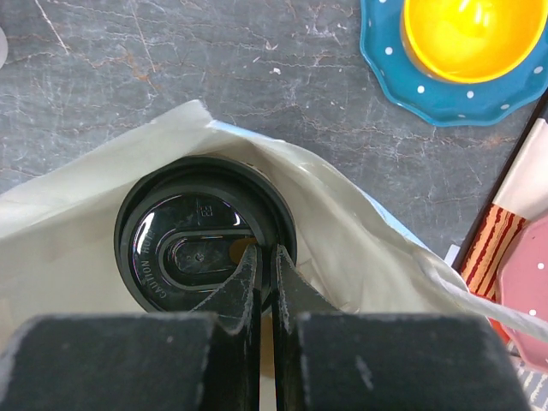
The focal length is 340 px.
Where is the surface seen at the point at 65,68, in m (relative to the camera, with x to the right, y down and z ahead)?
(-0.210, -0.139, 0.336)

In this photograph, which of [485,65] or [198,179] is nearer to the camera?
[198,179]

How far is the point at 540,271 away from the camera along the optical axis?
34.3 centimetres

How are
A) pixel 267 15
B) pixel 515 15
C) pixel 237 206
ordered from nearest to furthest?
pixel 237 206 < pixel 515 15 < pixel 267 15

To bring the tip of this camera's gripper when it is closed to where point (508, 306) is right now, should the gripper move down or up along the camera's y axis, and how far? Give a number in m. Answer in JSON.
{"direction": "down", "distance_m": 0.084}

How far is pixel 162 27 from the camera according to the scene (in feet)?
1.084

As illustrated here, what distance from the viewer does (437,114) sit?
325 mm

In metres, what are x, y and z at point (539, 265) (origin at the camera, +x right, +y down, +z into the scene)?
(0.276, 0.062, 0.342)

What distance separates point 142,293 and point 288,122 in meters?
0.237

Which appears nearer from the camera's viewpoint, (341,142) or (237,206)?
(237,206)

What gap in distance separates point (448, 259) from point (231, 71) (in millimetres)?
299

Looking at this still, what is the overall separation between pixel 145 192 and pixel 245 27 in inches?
9.66

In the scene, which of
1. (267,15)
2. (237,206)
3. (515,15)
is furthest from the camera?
(267,15)

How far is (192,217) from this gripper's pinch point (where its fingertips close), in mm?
37

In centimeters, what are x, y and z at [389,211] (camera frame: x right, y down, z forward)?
(12.2, 0.5, 34.9)

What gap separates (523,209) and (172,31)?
401 millimetres

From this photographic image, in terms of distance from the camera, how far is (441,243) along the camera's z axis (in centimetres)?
35.3

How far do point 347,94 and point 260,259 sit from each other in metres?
0.259

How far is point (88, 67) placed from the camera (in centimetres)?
33.6

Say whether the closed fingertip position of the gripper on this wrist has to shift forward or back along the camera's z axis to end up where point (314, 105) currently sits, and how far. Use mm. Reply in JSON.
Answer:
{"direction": "forward", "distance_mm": 189}

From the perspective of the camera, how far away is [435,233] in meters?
0.351

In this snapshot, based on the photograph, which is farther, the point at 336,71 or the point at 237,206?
the point at 336,71

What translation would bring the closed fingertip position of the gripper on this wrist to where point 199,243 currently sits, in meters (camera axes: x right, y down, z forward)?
(-0.031, -0.004, 0.001)

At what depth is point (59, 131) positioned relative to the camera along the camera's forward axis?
34.4 cm

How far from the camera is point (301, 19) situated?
328 millimetres

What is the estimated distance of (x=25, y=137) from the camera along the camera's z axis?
345 mm

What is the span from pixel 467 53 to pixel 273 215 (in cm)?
25.7
